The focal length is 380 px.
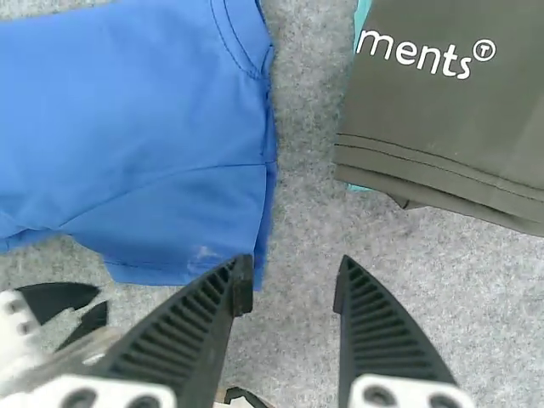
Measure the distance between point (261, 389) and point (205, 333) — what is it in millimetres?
214

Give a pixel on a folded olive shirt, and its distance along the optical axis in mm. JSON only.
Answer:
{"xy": [443, 127], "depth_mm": 217}

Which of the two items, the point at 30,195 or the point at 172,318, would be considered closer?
the point at 172,318

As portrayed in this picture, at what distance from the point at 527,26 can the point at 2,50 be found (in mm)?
321

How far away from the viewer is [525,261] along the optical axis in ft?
0.946

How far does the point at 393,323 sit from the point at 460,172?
0.147m

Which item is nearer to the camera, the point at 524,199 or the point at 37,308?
the point at 37,308

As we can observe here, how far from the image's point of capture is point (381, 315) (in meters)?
0.100

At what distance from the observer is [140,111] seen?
0.248m

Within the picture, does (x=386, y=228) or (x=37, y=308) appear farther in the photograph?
(x=386, y=228)

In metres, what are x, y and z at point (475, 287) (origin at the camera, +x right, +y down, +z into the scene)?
(0.146, 0.062, 0.287)

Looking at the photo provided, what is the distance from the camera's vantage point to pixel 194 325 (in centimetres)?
9.7

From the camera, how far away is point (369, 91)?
22.1cm

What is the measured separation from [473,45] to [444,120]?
46 millimetres

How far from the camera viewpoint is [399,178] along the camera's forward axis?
221 millimetres

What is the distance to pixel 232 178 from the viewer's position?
24.4cm

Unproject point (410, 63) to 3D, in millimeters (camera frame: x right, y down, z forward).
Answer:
(74, -81, 219)

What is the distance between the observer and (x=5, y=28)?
0.248 metres
